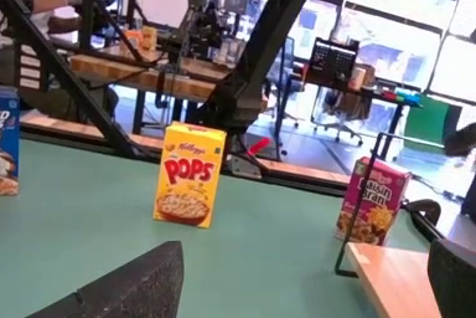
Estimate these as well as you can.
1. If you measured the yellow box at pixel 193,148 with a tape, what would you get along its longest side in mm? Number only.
139
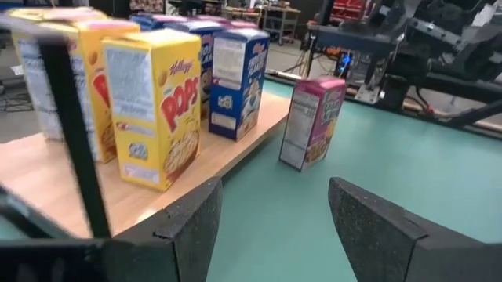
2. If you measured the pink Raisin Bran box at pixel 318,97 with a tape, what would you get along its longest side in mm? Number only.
128
